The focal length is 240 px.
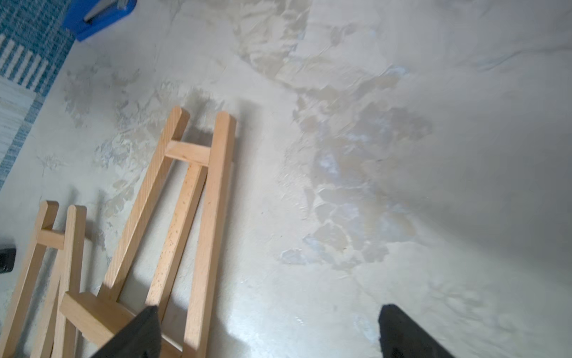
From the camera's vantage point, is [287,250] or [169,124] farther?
[169,124]

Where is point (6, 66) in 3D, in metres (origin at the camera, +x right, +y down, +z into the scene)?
(-0.542, -0.202, 0.428)

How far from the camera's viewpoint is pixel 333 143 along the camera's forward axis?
236 millimetres

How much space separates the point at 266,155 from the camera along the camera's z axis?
10.09 inches

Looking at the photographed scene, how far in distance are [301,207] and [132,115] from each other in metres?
0.294

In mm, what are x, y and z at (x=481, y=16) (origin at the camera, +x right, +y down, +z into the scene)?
(168, -131, 222)

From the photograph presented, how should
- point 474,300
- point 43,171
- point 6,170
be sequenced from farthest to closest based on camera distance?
point 6,170 → point 43,171 → point 474,300

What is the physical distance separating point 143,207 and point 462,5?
1.215ft

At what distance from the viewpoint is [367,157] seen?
223 millimetres

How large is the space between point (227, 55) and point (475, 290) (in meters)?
0.333

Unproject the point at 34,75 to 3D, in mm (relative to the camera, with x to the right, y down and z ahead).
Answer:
(-525, -201, 465)

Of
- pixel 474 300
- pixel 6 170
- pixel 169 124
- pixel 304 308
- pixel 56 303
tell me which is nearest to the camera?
pixel 474 300

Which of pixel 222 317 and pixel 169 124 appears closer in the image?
pixel 222 317

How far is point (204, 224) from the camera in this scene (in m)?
0.232

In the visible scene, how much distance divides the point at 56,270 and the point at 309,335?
349mm

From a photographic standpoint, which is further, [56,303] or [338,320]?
[56,303]

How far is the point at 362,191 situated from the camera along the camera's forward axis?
217 millimetres

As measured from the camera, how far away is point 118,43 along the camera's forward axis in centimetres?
39.9

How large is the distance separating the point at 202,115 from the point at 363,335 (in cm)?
27.7

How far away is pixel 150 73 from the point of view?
35.3cm

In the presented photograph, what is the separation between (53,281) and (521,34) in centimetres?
57.0

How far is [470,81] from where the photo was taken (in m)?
0.212

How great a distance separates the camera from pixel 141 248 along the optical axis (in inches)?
11.23
